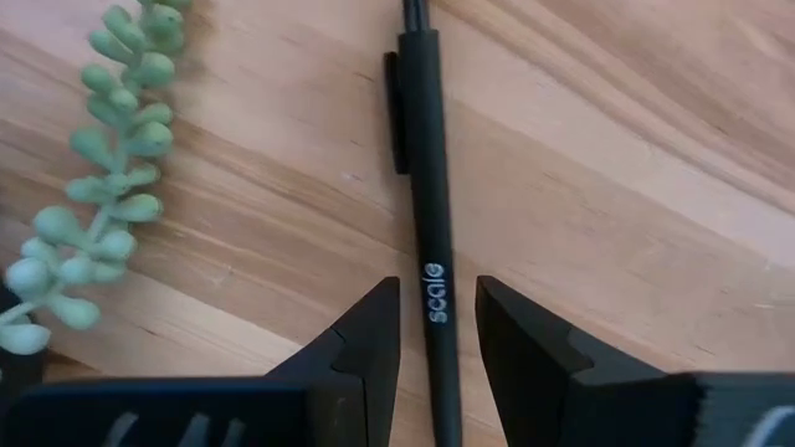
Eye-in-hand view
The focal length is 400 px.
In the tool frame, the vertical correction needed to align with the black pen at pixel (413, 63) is 2in up.
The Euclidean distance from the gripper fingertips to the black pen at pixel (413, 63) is 2in.
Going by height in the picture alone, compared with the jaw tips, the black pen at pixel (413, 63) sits higher.
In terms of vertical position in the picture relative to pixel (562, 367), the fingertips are further up.
